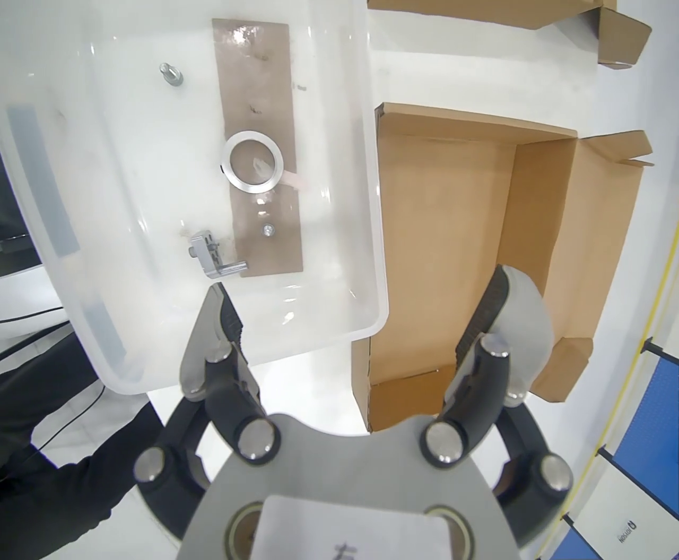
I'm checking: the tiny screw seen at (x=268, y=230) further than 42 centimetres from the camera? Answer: Nope
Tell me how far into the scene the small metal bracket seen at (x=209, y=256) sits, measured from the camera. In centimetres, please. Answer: 21.1 centimetres
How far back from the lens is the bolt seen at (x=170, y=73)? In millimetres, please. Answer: 170 millimetres
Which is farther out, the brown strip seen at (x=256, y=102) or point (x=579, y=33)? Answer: Point (x=579, y=33)
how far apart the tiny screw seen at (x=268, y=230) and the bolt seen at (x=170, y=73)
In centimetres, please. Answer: 13.8 centimetres
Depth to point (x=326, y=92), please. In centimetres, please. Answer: 21.9 centimetres
